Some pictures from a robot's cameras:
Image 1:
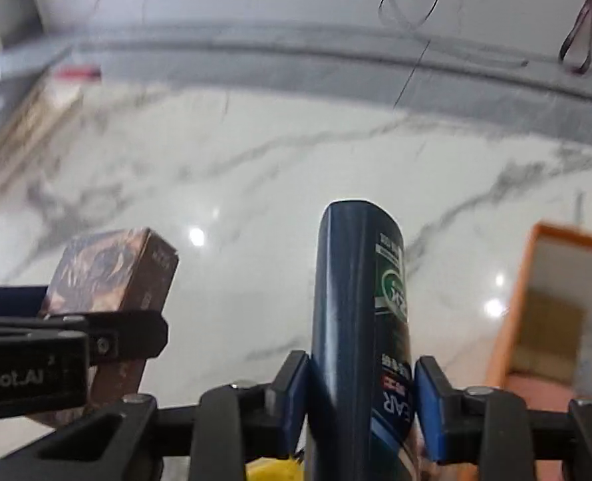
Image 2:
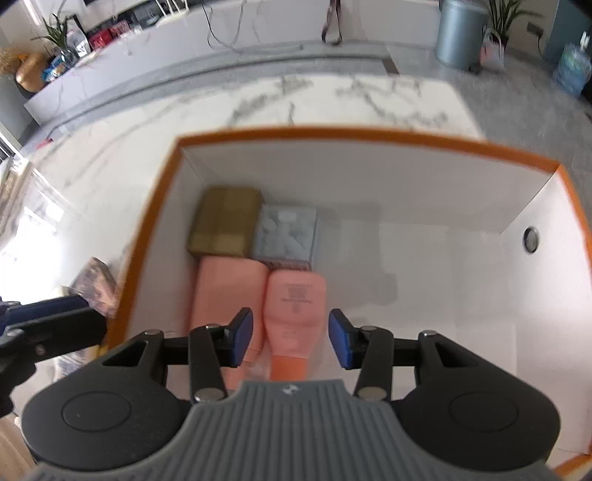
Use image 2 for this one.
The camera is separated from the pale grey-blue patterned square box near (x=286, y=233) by 21.3cm.
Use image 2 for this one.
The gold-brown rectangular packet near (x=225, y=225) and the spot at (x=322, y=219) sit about 9.5cm from each other.
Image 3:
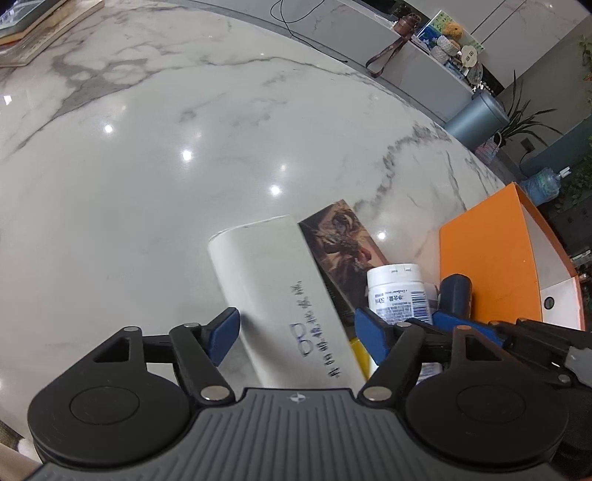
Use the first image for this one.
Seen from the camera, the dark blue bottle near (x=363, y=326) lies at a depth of 13.6cm.
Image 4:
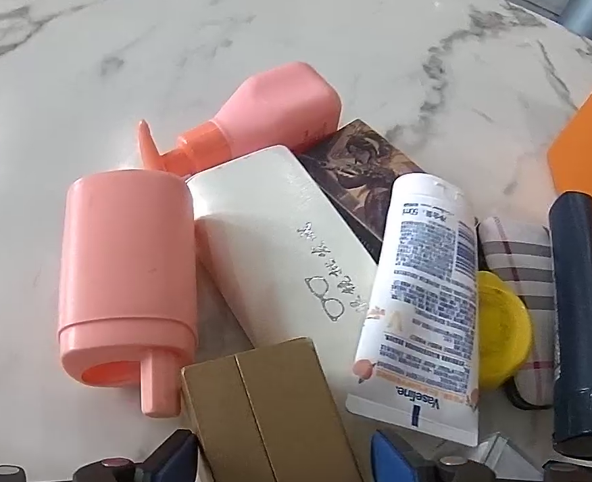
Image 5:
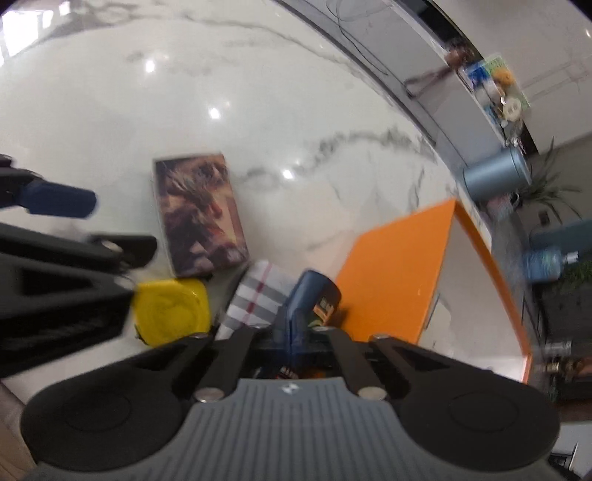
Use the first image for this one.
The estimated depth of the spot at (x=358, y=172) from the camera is 48.5cm.
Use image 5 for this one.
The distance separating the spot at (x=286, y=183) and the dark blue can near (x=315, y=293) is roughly 13.5cm.
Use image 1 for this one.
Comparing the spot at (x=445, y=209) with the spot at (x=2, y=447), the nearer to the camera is the spot at (x=2, y=447).
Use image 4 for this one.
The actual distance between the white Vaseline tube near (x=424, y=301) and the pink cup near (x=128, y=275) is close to 11.2cm.
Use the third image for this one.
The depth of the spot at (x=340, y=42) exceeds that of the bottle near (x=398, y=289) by 105.1cm.
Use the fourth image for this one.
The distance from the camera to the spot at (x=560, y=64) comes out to 44.4cm.
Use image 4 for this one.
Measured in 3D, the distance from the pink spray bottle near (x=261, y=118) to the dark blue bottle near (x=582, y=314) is 18.0cm.
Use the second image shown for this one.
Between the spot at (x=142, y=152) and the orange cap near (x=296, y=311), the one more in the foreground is the orange cap near (x=296, y=311).
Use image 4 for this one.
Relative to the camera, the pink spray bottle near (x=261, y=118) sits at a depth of 24.6cm.
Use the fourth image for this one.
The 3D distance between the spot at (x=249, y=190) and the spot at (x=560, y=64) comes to 39.4cm.
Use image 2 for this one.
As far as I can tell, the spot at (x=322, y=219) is 25.7cm from the camera.
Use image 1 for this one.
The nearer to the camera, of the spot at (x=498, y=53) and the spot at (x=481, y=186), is the spot at (x=481, y=186).
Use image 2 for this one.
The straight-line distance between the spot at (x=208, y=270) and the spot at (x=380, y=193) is 14.8cm.
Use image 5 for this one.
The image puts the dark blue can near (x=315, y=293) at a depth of 15.1cm.
